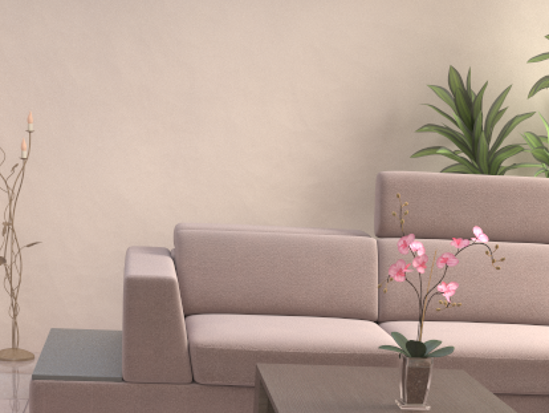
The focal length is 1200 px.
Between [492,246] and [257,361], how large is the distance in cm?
125

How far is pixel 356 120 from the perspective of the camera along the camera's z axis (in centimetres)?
588

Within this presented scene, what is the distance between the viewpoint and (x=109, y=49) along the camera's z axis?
5739 mm

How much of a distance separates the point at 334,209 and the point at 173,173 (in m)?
0.78

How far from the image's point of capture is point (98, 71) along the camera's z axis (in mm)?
5738

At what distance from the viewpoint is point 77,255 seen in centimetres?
578

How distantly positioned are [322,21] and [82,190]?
1333 mm

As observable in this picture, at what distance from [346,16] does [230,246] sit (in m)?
1.50

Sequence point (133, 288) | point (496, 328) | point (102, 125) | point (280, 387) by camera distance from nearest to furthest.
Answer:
point (280, 387)
point (133, 288)
point (496, 328)
point (102, 125)

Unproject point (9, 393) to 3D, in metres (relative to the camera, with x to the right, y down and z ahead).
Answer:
(-1.09, 0.75, 4.88)

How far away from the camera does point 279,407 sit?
3.35 meters

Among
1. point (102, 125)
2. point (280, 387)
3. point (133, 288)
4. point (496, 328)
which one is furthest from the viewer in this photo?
point (102, 125)

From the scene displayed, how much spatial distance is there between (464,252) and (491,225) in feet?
0.55

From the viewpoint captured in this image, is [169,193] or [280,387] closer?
[280,387]

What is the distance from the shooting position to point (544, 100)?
597 centimetres

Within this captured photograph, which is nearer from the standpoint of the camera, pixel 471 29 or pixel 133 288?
pixel 133 288

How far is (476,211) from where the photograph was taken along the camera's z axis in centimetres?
501

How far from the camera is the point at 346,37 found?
5851mm

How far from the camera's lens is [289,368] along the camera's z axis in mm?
3920

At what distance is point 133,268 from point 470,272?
54.9 inches

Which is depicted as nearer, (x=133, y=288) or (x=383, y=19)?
(x=133, y=288)

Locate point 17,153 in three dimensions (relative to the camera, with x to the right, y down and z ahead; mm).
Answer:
(-1183, -234, 5722)

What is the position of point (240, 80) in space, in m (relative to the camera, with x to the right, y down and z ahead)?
(-0.16, -0.55, 5.81)
